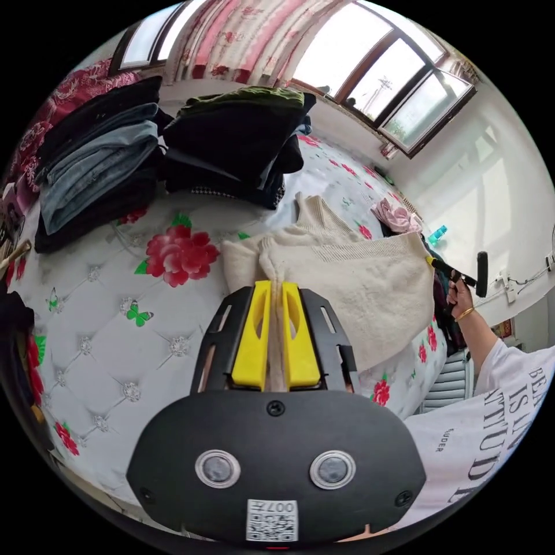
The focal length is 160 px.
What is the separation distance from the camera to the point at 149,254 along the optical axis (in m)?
0.27

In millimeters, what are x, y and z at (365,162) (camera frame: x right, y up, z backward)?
(1064, 1479, -1524)

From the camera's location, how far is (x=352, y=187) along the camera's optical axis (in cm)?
83.7

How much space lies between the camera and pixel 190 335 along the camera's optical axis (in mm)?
249

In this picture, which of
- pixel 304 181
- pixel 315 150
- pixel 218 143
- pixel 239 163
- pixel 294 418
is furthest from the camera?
pixel 315 150

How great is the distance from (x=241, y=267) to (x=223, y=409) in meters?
0.25

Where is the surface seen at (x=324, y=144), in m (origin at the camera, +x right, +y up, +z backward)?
(0.409, 1.242, -1.126)

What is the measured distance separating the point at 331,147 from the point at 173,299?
1.73 metres

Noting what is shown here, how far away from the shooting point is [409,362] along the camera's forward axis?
425mm

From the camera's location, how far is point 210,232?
347 millimetres

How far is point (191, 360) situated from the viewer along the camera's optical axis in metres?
0.23

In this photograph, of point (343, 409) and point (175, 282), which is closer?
point (343, 409)

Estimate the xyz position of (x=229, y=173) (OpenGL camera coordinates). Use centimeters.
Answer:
(-10.3, 22.2, -28.2)

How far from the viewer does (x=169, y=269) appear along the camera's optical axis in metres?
0.28

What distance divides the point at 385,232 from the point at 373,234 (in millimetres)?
150

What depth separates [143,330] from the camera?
0.22 meters

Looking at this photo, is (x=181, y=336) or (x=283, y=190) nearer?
(x=181, y=336)

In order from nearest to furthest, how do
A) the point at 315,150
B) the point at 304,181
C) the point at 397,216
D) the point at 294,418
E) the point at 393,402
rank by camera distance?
the point at 294,418 → the point at 393,402 → the point at 304,181 → the point at 397,216 → the point at 315,150

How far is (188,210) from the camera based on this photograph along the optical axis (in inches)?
13.70

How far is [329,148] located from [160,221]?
151.4cm

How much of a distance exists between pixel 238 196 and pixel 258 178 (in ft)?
0.37

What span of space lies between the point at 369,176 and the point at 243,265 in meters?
1.69

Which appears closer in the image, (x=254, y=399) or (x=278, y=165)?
(x=254, y=399)
